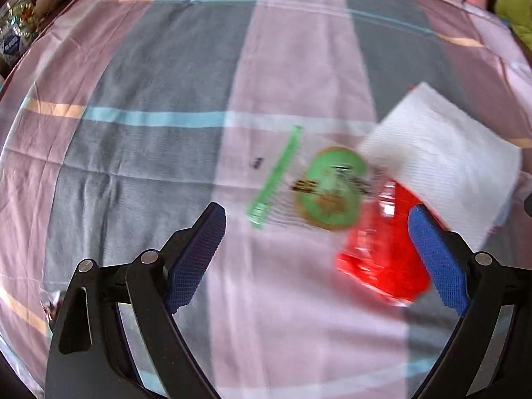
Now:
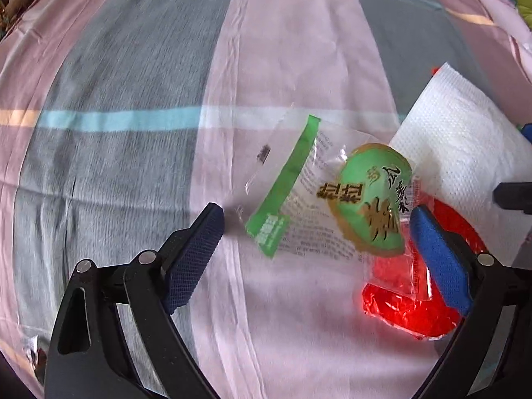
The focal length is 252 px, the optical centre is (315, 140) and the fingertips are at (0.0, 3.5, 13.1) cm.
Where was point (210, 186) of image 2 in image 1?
[232, 168]
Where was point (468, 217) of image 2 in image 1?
[429, 204]
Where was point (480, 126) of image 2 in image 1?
[444, 133]
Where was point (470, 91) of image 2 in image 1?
[440, 105]
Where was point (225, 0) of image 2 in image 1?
[244, 28]
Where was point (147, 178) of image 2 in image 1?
[182, 161]
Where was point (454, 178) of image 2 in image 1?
[415, 171]
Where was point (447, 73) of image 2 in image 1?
[422, 90]
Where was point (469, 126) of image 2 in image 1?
[433, 132]
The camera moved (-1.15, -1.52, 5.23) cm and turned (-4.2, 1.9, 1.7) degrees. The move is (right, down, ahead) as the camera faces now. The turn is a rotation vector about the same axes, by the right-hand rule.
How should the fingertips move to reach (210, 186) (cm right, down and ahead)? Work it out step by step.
In image 1: (232, 168)
Lens distortion: small
With the camera's turn undone = (232, 168) rotated by (4.2, -1.9, -1.7) degrees = (224, 152)
Shift in y = 152 − 186 = -34 px
Pixels from centre = 152 − 140 = 12 px
Depth = (focal length × move down − pixels from centre × move ahead) / shift = (252 × (-1.52) − 12 × 5.23) / (-34) = (-383.04 − 62.76) / (-34) = -445.8 / (-34) = 13.1 cm
Right of the camera ≈ -5.9 cm
Down from the camera ≈ 2.6 cm
Offset = (right, down, depth) − fingertips = (-5.9, 2.6, 13.1) − (0.0, 3.5, 13.1) = (-5.9, -0.9, 0.0) cm
Would closing now pinch that exact spot? no
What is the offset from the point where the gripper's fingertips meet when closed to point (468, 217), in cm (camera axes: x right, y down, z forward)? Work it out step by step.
In image 1: (429, 204)
Lens distortion: too large to triangulate
Depth by eye ≈ 11.9 cm
Right of the camera ≈ 8.7 cm
Down from the camera ≈ 4.4 cm
Offset = (right, down, depth) − fingertips = (8.7, 4.4, 11.9) − (0.0, 3.5, 13.1) = (8.7, 0.9, -1.2) cm
Would closing now pinch that exact spot? no
